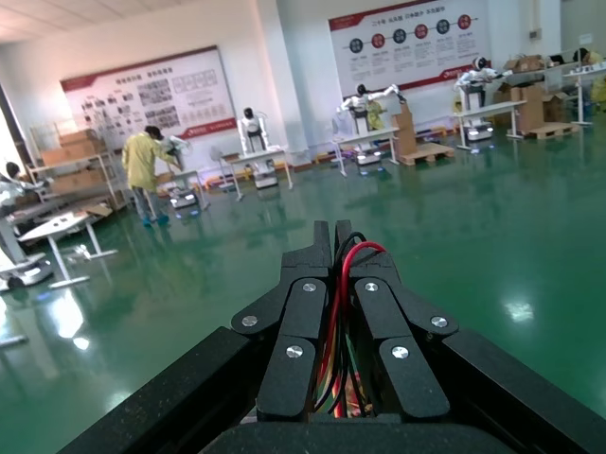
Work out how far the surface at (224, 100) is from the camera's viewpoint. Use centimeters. About 1004.4 cm.
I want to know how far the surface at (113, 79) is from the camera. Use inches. About 385.0 in.
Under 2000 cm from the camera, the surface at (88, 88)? Yep.
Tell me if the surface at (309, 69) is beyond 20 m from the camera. Nope.
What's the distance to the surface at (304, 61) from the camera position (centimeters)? About 998.3 cm.
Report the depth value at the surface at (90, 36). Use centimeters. About 947.7 cm.
